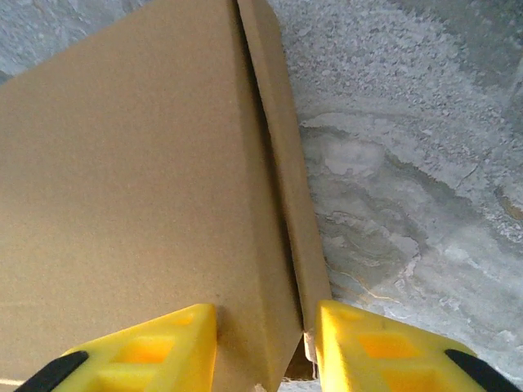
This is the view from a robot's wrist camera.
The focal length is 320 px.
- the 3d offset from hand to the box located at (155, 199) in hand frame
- left: 37 mm; up: 25 mm; forward: 28 mm
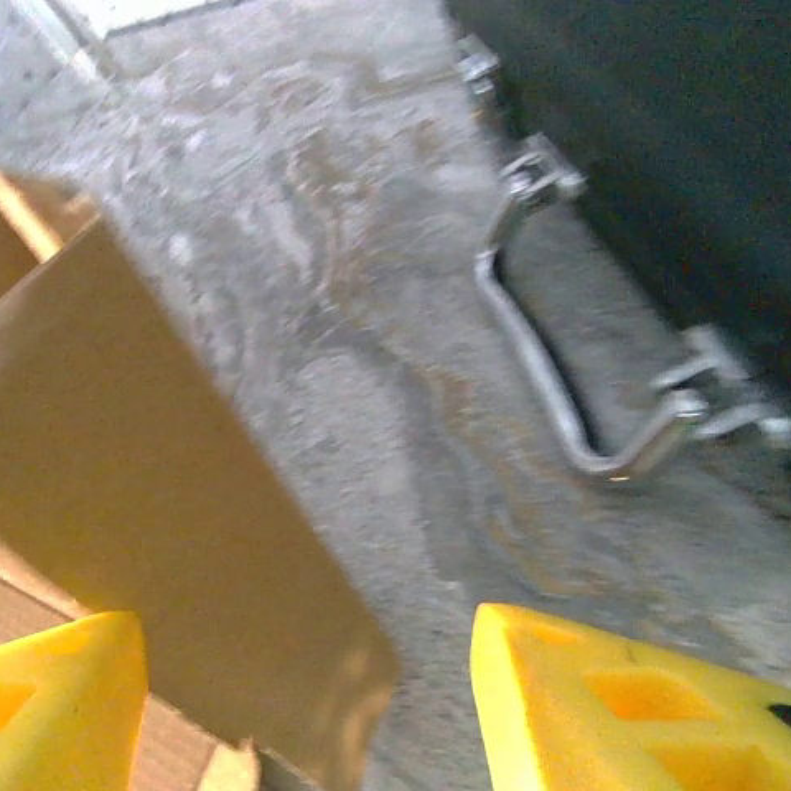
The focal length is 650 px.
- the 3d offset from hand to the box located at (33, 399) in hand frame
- left: 35 mm; up: 37 mm; forward: 3 mm
